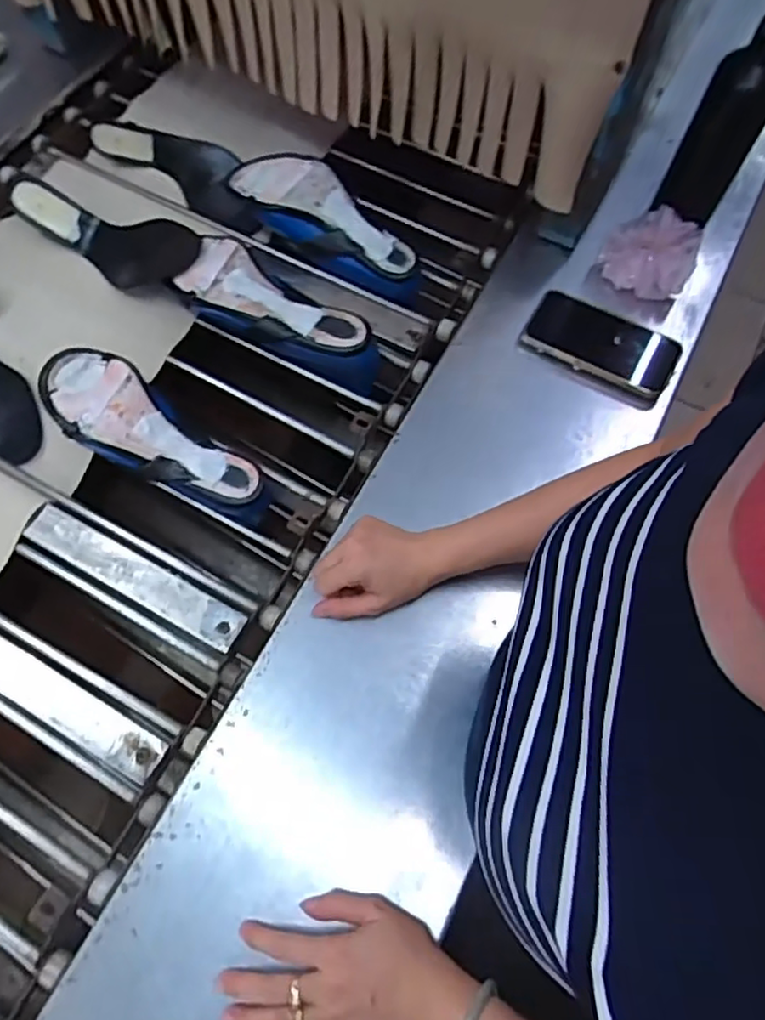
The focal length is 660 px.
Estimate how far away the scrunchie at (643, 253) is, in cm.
76.5
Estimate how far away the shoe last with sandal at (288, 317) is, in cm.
73.6
